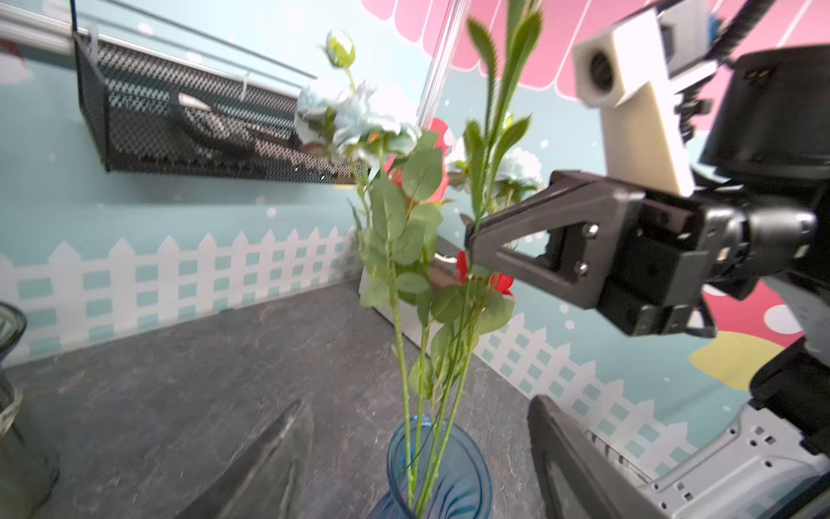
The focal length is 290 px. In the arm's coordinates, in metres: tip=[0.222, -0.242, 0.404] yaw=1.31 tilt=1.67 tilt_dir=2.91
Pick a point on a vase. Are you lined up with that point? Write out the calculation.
Vase: pixel (462, 491)
Where the gripper would land if lowered straight down: below the image
Error right in the image ≈ 0.103 m
Error up in the image ≈ 0.112 m
Image right, in the arm's axes = (cos(yaw), sin(yaw)) = (cos(1.31), sin(1.31)) = (0.258, 0.966)
Image up, in the arm's axes = (-sin(yaw), cos(yaw)) = (-0.966, 0.258)
Move = error right × image right + error up × image up = 0.103 × (0.258, 0.966) + 0.112 × (-0.966, 0.258) = (-0.082, 0.128) m
New position = tip + move = (0.222, -0.242) + (-0.082, 0.128) = (0.140, -0.114) m
Distance to move = √((-0.082)² + 0.128²) = 0.152 m
Lined up (within 0.02 m)? 0.152 ≥ 0.02, so no
